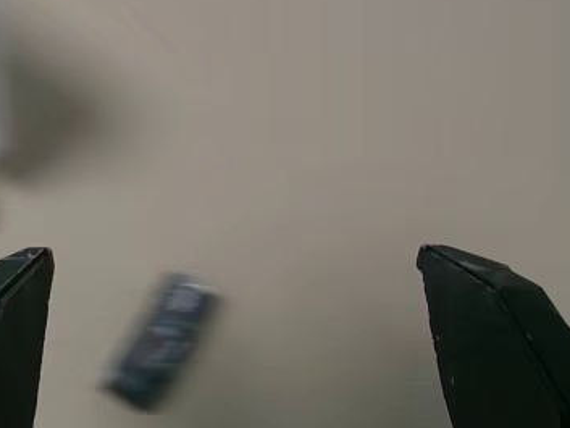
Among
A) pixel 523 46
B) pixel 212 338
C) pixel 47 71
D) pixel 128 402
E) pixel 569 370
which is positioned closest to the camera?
pixel 569 370

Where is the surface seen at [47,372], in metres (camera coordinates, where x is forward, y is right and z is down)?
(0.192, -0.075, 0.050)

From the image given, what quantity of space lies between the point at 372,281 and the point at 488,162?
66 mm

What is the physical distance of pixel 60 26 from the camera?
235mm

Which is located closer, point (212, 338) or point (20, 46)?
point (212, 338)

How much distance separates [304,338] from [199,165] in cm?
7.0

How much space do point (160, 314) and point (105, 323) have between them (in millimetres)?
21

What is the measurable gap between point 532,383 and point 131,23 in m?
0.20

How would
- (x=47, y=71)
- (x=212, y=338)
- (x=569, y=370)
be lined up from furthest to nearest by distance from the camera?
(x=47, y=71) → (x=212, y=338) → (x=569, y=370)

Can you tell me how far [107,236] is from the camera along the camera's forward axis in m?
0.21

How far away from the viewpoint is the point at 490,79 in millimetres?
260

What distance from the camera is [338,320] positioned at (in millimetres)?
216

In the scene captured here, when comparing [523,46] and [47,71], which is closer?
[47,71]

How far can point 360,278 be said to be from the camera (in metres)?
0.22

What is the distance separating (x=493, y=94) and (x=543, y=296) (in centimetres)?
17.3

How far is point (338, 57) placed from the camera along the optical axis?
0.825ft

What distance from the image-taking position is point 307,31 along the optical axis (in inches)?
9.96

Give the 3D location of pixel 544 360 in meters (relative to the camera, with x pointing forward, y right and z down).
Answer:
(0.088, 0.033, 0.019)

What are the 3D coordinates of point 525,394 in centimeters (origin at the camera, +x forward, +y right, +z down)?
(8.9, 3.2, 2.4)

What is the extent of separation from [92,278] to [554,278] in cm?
15.9

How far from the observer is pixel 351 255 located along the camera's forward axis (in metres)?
0.23

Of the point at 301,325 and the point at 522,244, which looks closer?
the point at 301,325

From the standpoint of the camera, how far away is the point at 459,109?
25.3 centimetres
